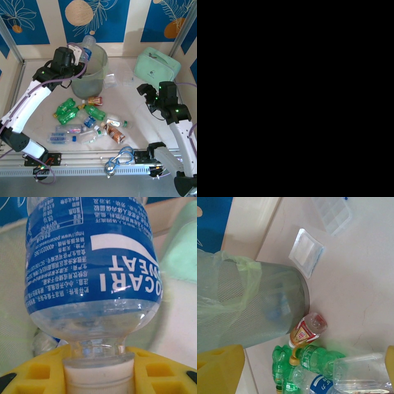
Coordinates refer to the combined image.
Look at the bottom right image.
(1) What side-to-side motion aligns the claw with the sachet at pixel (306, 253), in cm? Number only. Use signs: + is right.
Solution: -2.1
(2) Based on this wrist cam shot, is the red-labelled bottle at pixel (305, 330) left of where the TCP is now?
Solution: yes
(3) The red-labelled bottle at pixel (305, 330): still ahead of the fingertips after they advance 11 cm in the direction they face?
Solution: yes
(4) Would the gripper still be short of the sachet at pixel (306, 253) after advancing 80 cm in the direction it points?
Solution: no
